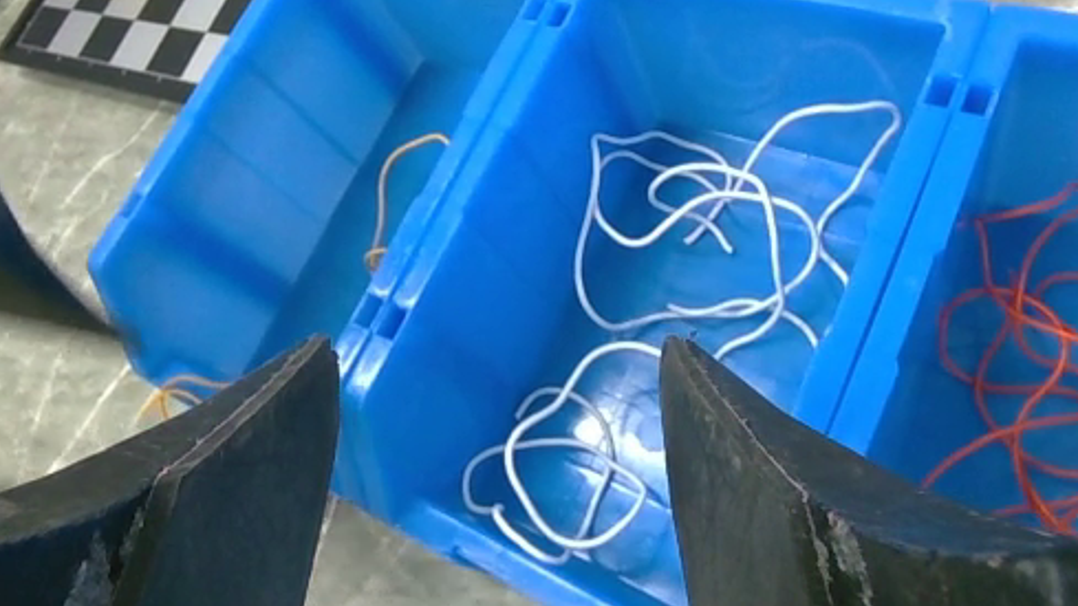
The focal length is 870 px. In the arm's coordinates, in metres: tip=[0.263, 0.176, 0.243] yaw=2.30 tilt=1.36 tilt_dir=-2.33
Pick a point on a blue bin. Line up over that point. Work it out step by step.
Blue bin: at (1072, 98)
Where the gripper would land: (737, 541)
Error right in the image ~ 0.136 m
Error up in the image ~ 0.119 m
Image right, in the arm's axes = (cos(yaw), sin(yaw)) = (cos(2.30), sin(2.30)) = (-0.666, 0.746)
Image up, in the arm's axes = (-sin(yaw), cos(yaw)) = (-0.746, -0.666)
Move = error right * image right + error up * image up = 0.136 * (-0.666, 0.746) + 0.119 * (-0.746, -0.666) = (-0.179, 0.022) m
Goal = tip + move = (0.263, 0.176) + (-0.179, 0.022) = (0.084, 0.198) m
Distance to move = sqrt((-0.179)**2 + 0.022**2) = 0.180 m
Lined up before moving (within 0.02 m)? 0.180 >= 0.02, so no
